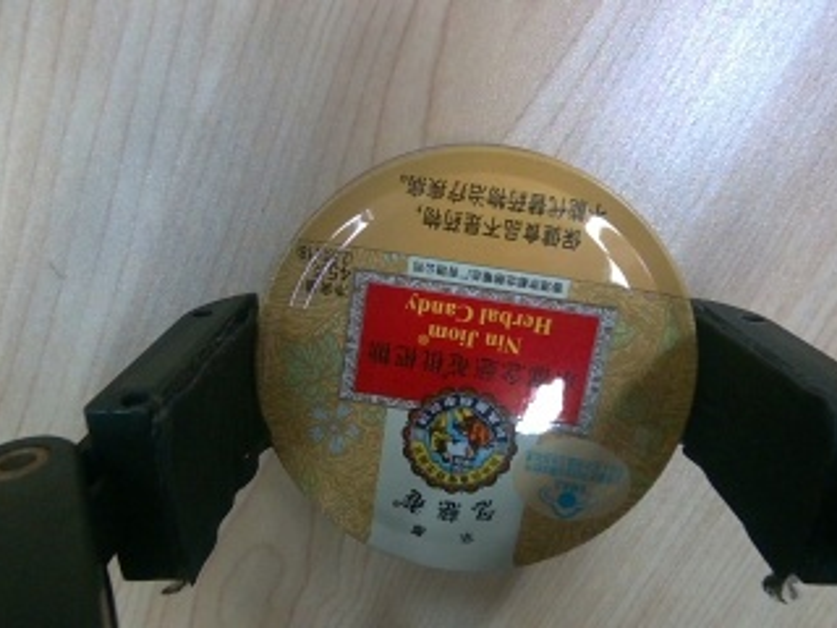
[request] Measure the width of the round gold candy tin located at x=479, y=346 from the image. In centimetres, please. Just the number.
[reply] 6.2
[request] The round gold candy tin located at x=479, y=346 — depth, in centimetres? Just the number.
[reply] 7.9
